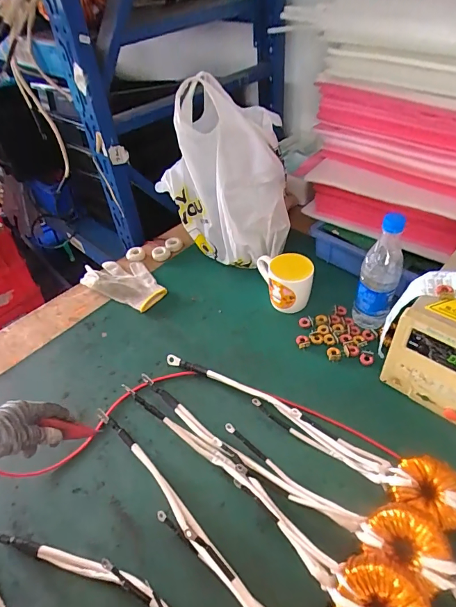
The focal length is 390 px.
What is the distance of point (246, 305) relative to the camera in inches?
31.47

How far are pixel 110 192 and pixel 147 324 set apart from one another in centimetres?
36.4

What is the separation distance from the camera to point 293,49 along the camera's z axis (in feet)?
3.388

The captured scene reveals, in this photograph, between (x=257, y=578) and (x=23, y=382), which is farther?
(x=23, y=382)

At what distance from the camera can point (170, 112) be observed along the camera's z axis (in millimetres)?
924

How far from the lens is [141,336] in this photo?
0.747 metres

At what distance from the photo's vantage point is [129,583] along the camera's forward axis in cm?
46.0

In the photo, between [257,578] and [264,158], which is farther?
[264,158]

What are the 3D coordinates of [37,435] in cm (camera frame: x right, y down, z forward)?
(-24.9, 17.3, 51.0)

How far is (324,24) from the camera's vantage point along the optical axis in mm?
788

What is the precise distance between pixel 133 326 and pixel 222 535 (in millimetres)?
412

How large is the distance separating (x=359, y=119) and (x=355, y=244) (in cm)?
24.8

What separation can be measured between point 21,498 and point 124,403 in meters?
0.194

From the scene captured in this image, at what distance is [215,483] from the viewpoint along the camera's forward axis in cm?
56.2

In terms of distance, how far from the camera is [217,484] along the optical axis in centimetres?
55.9

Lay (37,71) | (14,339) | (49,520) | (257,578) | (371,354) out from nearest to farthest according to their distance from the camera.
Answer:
(257,578)
(49,520)
(371,354)
(14,339)
(37,71)

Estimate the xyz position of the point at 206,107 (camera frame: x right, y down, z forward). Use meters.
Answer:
(-0.043, -0.384, 0.768)

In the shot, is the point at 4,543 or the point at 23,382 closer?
the point at 4,543

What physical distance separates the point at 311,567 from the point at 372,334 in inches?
16.14

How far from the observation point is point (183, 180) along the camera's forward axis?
2.637 ft

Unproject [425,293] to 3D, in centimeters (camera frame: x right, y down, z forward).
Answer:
(29.1, -1.5, 57.8)

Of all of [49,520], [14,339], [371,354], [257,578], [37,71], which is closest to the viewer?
[257,578]

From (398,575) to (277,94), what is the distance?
125.8cm
